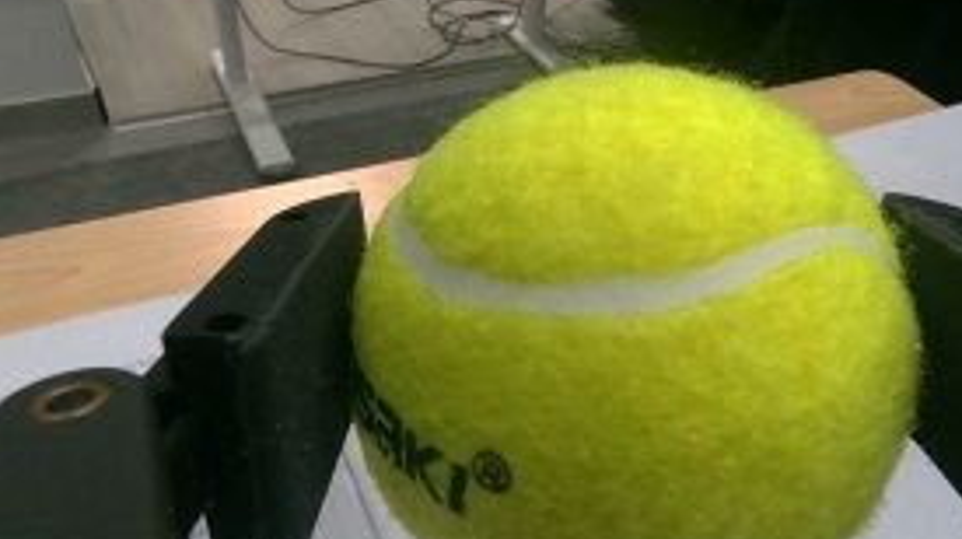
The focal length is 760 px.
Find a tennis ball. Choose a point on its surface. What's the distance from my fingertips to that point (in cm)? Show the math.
Where the fingertips would meet: at (603, 279), depth ≈ 10.8 cm
Tennis ball: at (638, 337), depth ≈ 7.6 cm
Forward = object depth - fingertip depth = 7.6 - 10.8 = -3.2 cm
Right of the fingertips ≈ 0.2 cm
Down from the fingertips ≈ 0.7 cm
Distance = sqrt(forward^2 + right^2 + down^2) = sqrt((-3.2)^2 + 0.2^2 + 0.7^2) = 3.3 cm
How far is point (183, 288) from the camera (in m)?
0.386
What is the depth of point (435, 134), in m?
1.763
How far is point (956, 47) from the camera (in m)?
1.279
